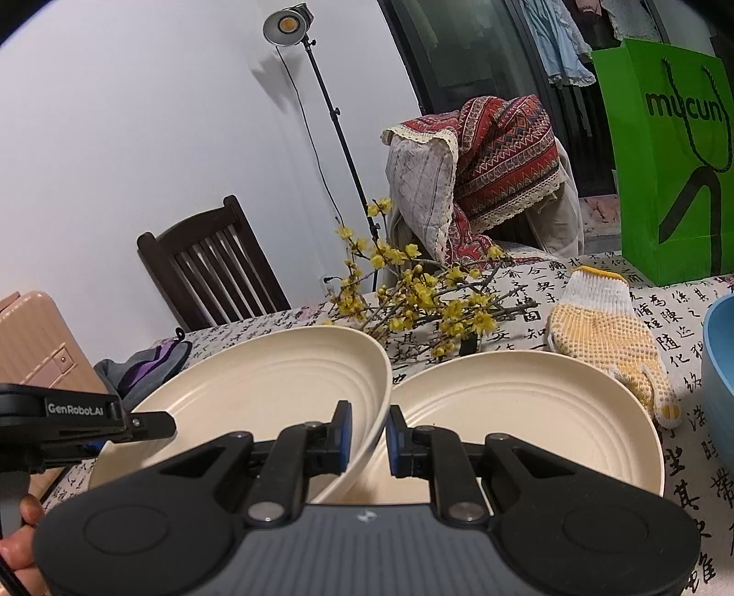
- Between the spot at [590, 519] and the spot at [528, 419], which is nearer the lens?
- the spot at [590, 519]
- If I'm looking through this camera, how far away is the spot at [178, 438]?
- 19 centimetres
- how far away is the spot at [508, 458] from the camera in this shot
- 7 centimetres
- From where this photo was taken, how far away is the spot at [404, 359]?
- 34 centimetres
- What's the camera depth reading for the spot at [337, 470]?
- 9 centimetres
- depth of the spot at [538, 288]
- 37 centimetres
